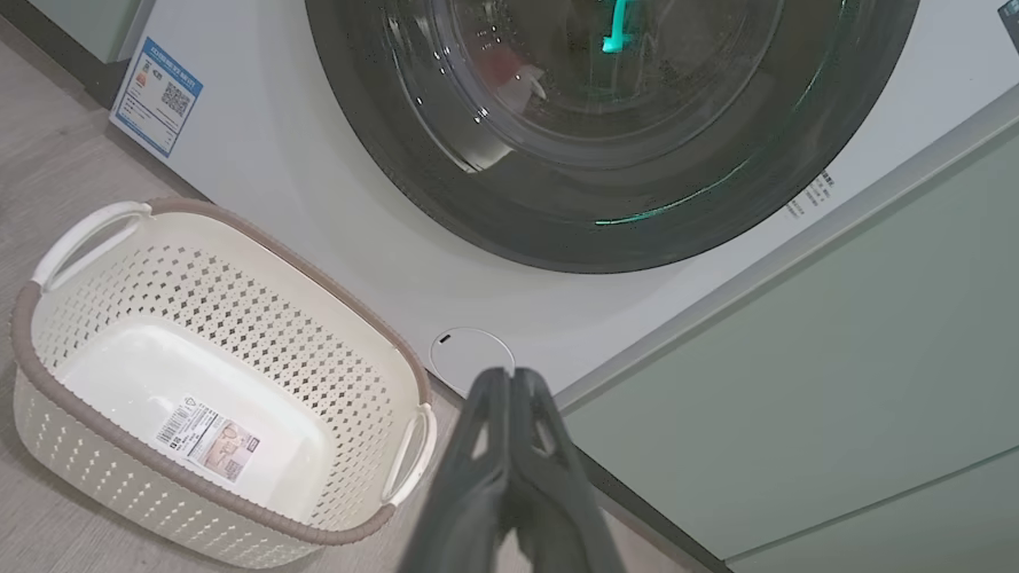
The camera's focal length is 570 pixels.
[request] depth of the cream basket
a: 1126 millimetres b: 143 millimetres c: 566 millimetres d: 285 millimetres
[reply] c
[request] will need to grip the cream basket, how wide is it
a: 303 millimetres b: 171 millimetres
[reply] a
